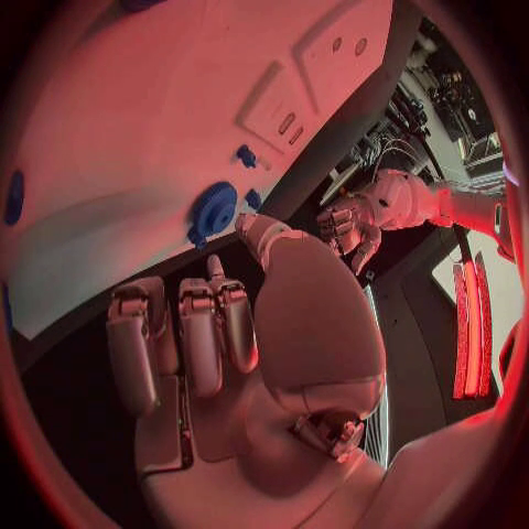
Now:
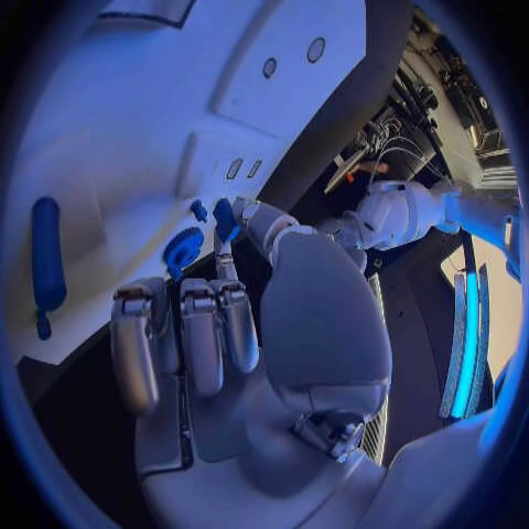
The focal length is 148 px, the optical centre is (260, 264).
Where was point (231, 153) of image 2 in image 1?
[291, 109]
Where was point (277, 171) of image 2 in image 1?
[302, 156]
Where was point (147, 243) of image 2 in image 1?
[186, 178]
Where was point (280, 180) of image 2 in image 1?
[300, 169]
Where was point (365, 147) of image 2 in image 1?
[358, 161]
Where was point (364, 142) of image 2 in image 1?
[357, 157]
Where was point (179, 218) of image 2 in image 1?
[225, 163]
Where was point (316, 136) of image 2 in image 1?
[335, 131]
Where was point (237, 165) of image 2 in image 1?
[289, 125]
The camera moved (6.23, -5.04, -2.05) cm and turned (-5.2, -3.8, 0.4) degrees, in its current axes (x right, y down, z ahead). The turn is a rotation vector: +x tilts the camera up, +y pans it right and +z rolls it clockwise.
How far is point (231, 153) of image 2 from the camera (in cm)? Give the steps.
Match in image 1: (291, 109)
Lens distortion: too large to triangulate
Depth by eye ≈ 11.9 cm
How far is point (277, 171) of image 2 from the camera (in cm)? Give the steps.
Match in image 1: (302, 156)
Lens distortion: too large to triangulate
Depth by eye ≈ 24.0 cm
